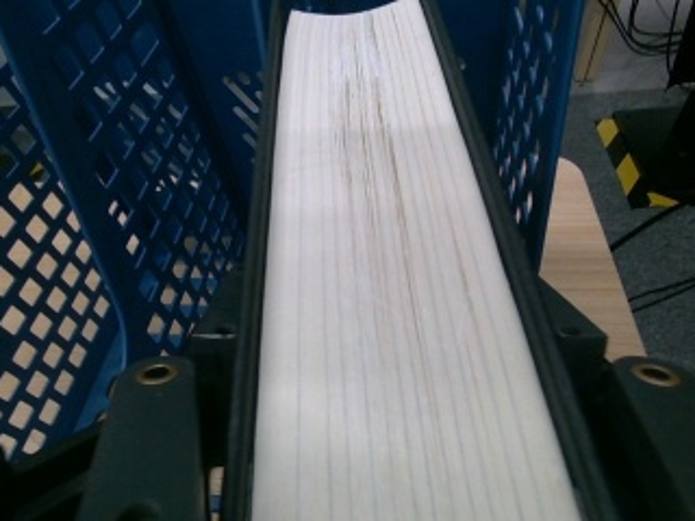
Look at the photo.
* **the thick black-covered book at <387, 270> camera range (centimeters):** 7.9
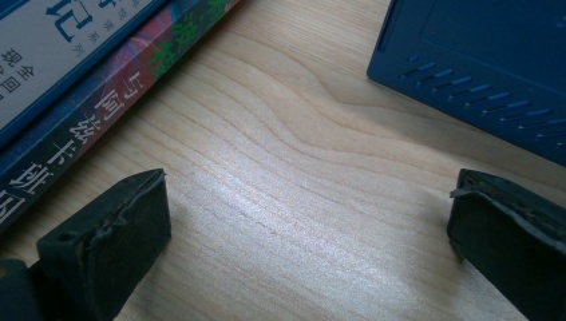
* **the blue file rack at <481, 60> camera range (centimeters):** 9.5
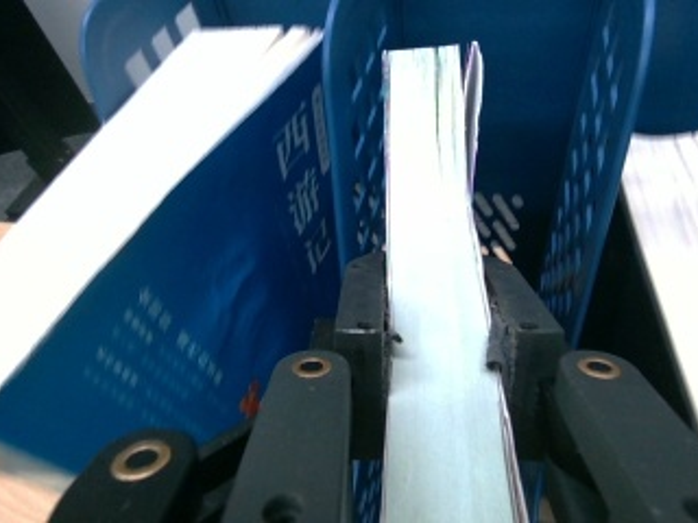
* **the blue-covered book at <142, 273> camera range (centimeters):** 13.6
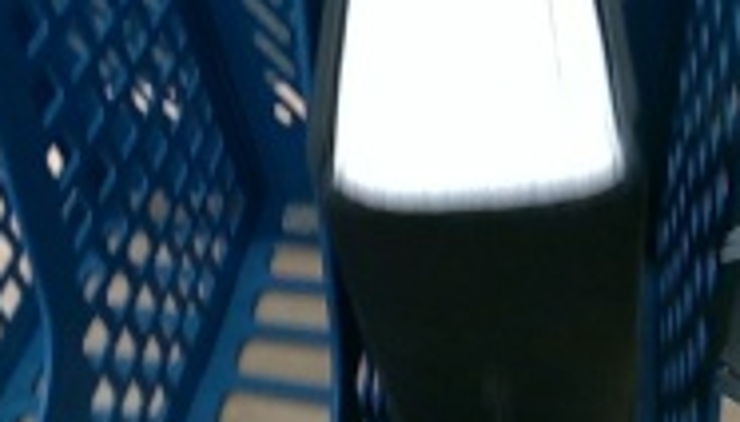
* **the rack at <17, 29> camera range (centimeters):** 20.9
